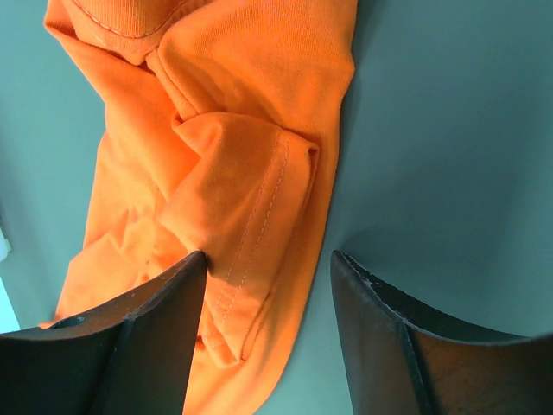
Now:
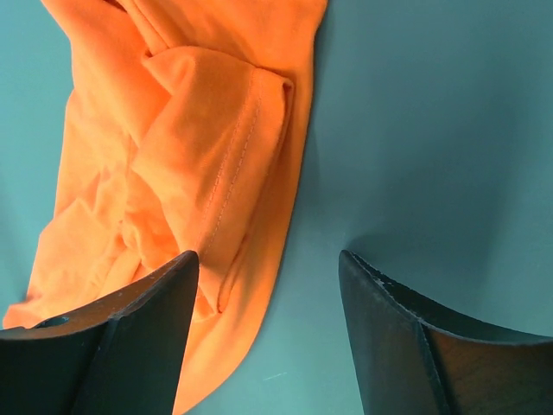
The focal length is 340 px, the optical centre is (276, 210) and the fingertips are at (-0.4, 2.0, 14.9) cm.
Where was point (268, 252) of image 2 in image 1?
[292, 304]
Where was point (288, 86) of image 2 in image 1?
[313, 150]
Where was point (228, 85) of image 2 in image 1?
[255, 147]
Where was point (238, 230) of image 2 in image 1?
[261, 288]
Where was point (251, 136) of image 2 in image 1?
[276, 196]
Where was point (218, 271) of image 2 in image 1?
[241, 326]
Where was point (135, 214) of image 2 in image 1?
[161, 257]
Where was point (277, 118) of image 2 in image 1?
[302, 180]
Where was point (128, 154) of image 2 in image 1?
[156, 201]
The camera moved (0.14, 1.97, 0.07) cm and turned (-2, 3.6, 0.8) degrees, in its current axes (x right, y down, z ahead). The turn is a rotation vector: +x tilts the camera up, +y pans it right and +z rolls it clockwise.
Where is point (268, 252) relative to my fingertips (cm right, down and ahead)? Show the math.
Match in image 1: (292, 304)
Lens distortion: small
Without the rotation = (292, 304) rotated by (2, -3.6, -0.8) degrees = (272, 291)
Parallax in y = 291 - 252 = 39 px
Pixels from centre = 291 - 210 = 81 px
Depth = (focal length × move down - pixels from centre × move ahead) / parallax = (340 × 1.97 - 81 × 0.07) / 39 = (669.8 - 5.67) / 39 = 664.13 / 39 = 17.0 cm
Right of the camera = (x - centre x) × depth / focal length = (268 - 276) × 17.0 / 340 = -0.4 cm
Down from the camera = (y - centre y) × depth / focal length = (252 - 210) × 17.0 / 340 = 2.1 cm
From the fingertips = (right, down, depth) - fingertips = (-0.4, 2.1, 17.0) - (-0.4, 2.0, 14.9) = (0.0, 0.1, 2.1) cm
Between the fingers? maybe
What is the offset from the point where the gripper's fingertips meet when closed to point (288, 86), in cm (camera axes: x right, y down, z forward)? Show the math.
Match in image 1: (313, 150)
Lens distortion: small
Without the rotation = (313, 150) rotated by (2, -3.6, -0.8) degrees = (291, 138)
Parallax in y = 138 - 86 = 52 px
Pixels from centre = 138 - 210 = -72 px
Depth = (focal length × move down - pixels from centre × move ahead) / parallax = (340 × 1.97 - (-72) × 0.07) / 52 = (669.8 - (-5.04)) / 52 = 674.84 / 52 = 13.0 cm
Right of the camera = (x - centre x) × depth / focal length = (288 - 276) × 13.0 / 340 = 0.5 cm
Down from the camera = (y - centre y) × depth / focal length = (86 - 210) × 13.0 / 340 = -4.7 cm
From the fingertips = (right, down, depth) - fingertips = (0.5, -4.7, 13.0) - (-0.4, 2.0, 14.9) = (0.9, -6.7, -1.9) cm
Between the fingers? no
